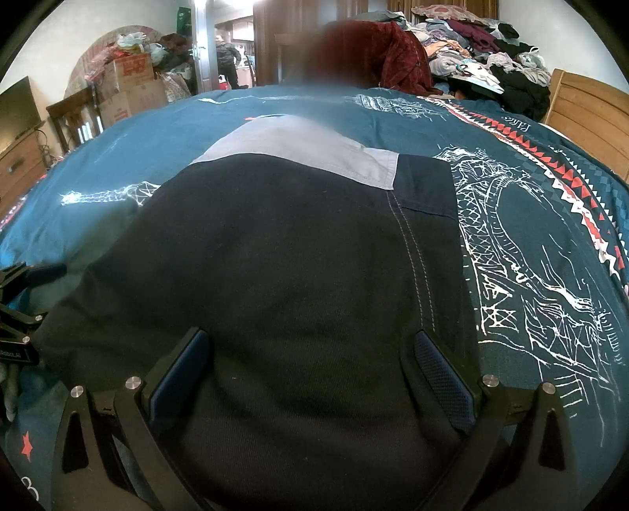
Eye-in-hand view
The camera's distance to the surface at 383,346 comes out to 3.6 inches.
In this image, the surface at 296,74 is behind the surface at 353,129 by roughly 30.3 inches.
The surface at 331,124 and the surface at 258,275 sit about 12.6 inches from each other.
